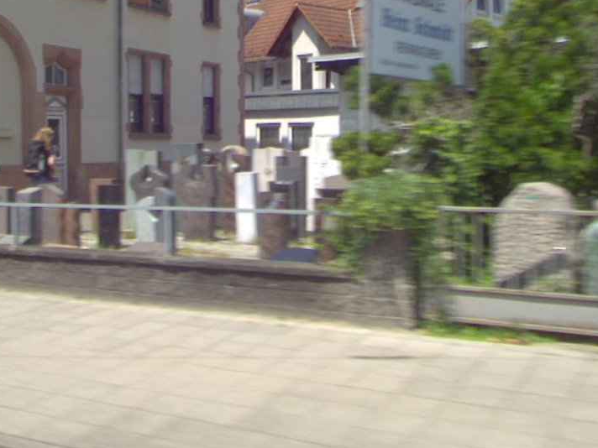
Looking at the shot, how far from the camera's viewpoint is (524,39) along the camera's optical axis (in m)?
9.41

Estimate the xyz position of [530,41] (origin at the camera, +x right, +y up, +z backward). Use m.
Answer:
(2.53, 1.96, -9.37)

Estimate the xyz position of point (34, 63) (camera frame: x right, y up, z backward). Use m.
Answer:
(-5.87, 3.41, -17.54)

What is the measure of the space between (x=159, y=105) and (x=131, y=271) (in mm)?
15912

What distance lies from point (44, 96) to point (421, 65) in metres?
12.0

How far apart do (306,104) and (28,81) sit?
15.2 m

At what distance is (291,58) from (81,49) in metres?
20.7

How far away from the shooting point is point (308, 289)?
262 inches

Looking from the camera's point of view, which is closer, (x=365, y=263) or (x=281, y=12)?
(x=365, y=263)

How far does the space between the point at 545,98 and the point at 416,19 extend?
1389 millimetres

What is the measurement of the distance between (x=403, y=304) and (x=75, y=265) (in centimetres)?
317

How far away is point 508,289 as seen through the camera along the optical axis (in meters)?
6.43

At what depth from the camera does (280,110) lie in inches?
1259

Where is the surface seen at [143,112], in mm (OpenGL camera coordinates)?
(-4219, 2903, -21835)

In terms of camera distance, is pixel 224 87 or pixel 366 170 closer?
pixel 366 170

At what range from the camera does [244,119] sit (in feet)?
88.6

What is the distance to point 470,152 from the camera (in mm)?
7759

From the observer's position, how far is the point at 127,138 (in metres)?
21.0

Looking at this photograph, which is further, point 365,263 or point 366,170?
point 366,170

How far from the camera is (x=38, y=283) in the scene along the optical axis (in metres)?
7.85

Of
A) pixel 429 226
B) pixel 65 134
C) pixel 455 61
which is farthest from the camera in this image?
pixel 65 134

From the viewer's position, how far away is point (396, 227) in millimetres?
6144

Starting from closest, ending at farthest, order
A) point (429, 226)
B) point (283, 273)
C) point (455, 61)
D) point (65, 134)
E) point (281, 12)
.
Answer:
point (429, 226) < point (283, 273) < point (455, 61) < point (65, 134) < point (281, 12)
